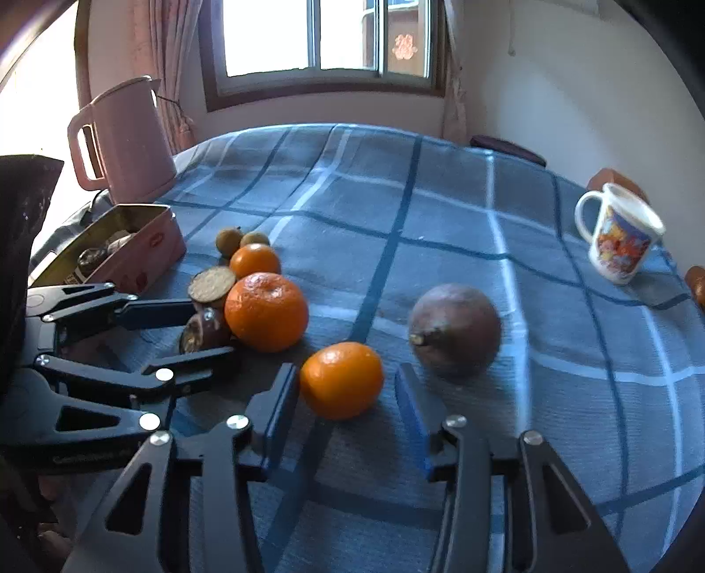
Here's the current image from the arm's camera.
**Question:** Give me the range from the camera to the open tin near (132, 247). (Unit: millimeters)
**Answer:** 167

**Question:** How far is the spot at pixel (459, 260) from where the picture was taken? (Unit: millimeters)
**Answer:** 209

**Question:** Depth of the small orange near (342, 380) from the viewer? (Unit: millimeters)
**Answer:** 104

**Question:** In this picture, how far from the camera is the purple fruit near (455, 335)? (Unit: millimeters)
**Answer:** 108

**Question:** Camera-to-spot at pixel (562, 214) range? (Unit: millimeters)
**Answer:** 254

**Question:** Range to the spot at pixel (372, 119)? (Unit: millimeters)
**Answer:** 1413

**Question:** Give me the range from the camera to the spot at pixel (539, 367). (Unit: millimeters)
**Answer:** 133

